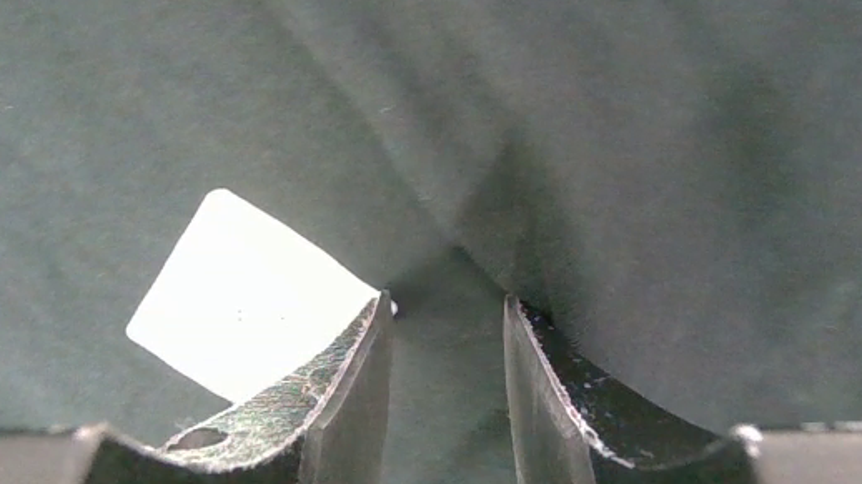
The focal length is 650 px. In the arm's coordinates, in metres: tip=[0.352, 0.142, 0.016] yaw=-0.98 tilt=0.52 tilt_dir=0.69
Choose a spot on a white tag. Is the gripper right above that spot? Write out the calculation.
White tag: pixel (245, 303)
Going straight down, the gripper lands at: (448, 300)
Gap right in the image ≈ -0.050 m
Gap up in the image ≈ -0.003 m
Image right, in the arm's axes = (cos(yaw), sin(yaw)) = (cos(-0.98), sin(-0.98)) = (0.557, -0.830)
Image up, in the arm's axes = (-sin(yaw), cos(yaw)) = (0.830, 0.557)
Move = gap right · image right + gap up · image up = -0.050 · (0.557, -0.830) + (-0.003) · (0.830, 0.557) = (-0.030, 0.040) m
New position = tip + move = (0.352, 0.142) + (-0.030, 0.040) = (0.322, 0.182) m
Distance to move = √((-0.030)² + 0.040²) = 0.050 m
Lined up (within 0.02 m)? 0.050 ≥ 0.02, so no
